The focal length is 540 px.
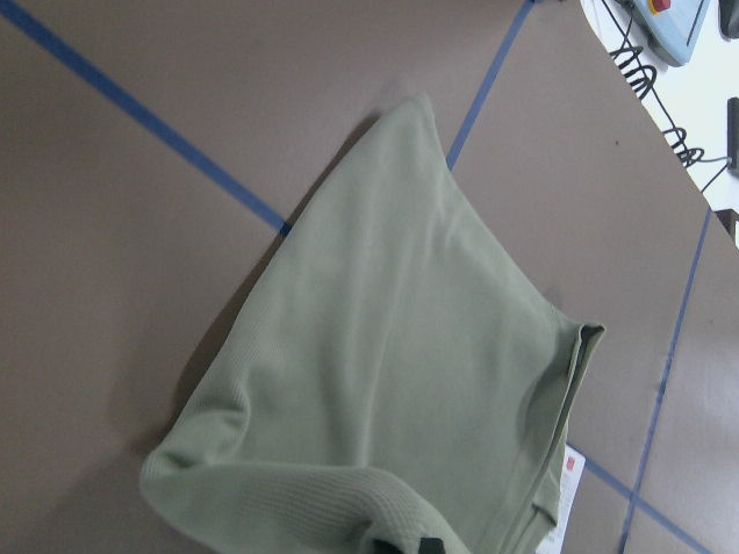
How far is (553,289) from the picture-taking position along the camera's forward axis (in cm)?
51.8

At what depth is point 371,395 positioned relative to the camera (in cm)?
39.0

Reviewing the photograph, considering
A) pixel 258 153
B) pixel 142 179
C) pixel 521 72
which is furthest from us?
pixel 521 72

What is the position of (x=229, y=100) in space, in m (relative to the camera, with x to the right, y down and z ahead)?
(-0.089, -0.113, 0.345)

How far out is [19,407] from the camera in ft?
0.886

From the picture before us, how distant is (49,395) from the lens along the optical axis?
27.8 centimetres

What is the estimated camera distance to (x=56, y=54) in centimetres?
29.0

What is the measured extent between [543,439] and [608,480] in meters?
0.122

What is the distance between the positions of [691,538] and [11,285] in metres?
0.760

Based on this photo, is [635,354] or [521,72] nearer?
[521,72]

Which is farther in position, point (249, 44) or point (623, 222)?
point (623, 222)

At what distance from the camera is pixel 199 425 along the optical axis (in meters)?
0.319

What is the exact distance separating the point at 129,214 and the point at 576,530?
1.616 feet

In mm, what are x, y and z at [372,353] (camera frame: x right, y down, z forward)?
(2, 56, 393)

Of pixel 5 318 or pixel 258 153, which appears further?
pixel 258 153

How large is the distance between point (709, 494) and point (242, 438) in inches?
25.52

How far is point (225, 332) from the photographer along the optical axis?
332 millimetres

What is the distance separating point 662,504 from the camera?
619mm

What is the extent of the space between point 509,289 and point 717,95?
0.809 metres

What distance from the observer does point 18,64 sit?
28.0 cm

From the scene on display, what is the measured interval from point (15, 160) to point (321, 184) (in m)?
0.179

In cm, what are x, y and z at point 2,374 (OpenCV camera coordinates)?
(-18.2, 4.8, 26.7)

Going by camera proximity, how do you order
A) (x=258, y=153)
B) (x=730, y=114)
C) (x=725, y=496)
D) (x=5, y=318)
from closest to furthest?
1. (x=5, y=318)
2. (x=258, y=153)
3. (x=725, y=496)
4. (x=730, y=114)
